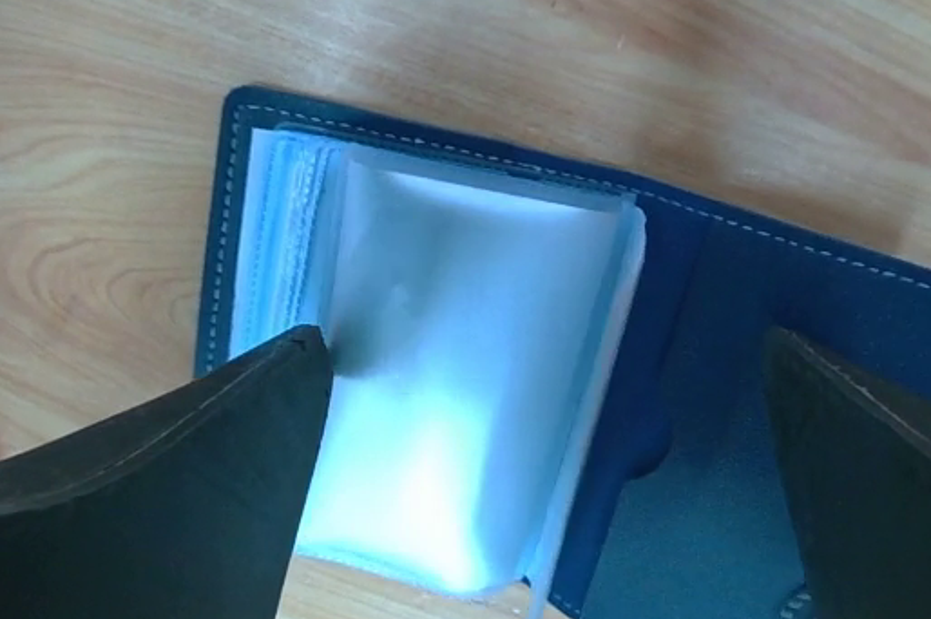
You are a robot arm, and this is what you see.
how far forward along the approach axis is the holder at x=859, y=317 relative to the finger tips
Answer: Roughly 0.012 meters ahead of the tips.
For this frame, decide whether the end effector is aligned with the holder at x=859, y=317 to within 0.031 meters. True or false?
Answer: False
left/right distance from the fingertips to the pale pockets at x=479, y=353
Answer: Roughly 0.008 meters left for the pale pockets at x=479, y=353.
